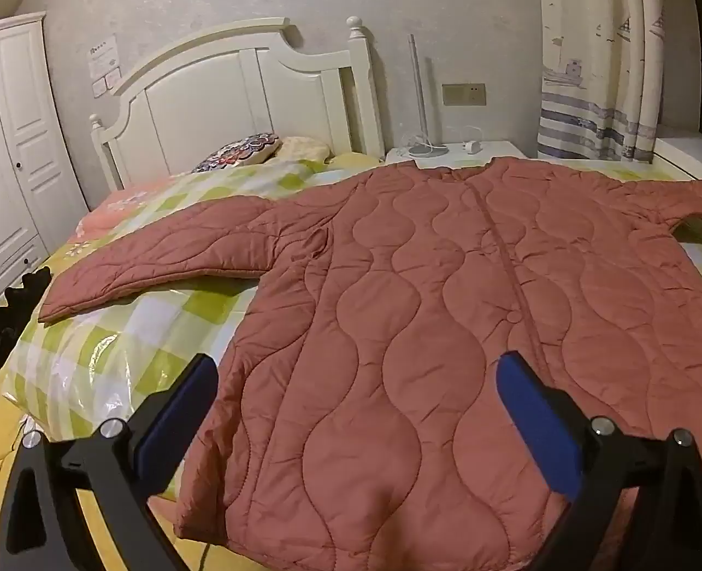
Could you work out the distance between pixel (597,387) and pixel (378,504)? I need it in cm. Return JSON.

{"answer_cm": 16.7}

In the actual world, pixel (550,281) is how far from pixel (157,84)? I need it in cm. Return JSON.

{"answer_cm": 170.1}

How far does the camera sit from pixel (550,281)? I need it in cm. Return JSON.

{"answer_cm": 28.0}

